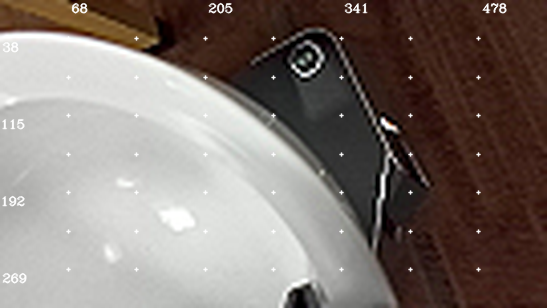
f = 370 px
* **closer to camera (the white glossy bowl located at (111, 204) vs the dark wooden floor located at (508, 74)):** The white glossy bowl.
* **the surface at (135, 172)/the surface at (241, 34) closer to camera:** The surface at (135, 172).
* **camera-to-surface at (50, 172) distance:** 0.174 metres.
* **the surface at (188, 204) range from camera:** 0.178 metres.
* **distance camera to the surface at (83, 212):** 0.175 metres.
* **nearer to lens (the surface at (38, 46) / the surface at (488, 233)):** The surface at (38, 46).
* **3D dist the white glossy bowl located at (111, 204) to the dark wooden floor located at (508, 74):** 0.774 metres.
